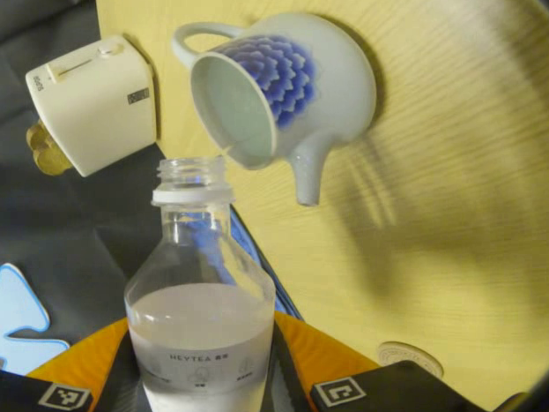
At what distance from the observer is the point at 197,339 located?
0.289ft

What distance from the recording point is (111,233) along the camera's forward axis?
0.434 meters

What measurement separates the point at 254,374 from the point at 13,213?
0.543 metres

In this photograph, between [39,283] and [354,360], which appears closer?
[354,360]

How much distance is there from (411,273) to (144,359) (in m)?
0.206

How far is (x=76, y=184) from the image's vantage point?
16.65 inches

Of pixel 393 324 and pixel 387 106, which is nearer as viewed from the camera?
pixel 387 106

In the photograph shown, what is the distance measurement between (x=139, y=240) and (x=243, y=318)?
16.61 inches

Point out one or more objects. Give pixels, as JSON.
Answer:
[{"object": "clear water bottle", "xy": [202, 332]}, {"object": "wooden table", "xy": [466, 165]}, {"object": "white teapot", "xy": [287, 93]}, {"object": "coaster", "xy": [404, 352]}]

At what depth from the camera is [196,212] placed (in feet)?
0.336

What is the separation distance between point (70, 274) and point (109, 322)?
0.400ft

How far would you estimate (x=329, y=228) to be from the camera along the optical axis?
0.266 metres

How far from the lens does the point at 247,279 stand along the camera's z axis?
107 mm

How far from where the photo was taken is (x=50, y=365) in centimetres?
6.6

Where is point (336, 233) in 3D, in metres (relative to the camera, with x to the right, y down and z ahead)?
(0.059, 0.029, 0.262)

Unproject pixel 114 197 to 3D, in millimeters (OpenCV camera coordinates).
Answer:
(-288, -17, 451)

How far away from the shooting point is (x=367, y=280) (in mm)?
263

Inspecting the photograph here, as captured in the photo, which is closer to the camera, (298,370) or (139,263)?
(298,370)
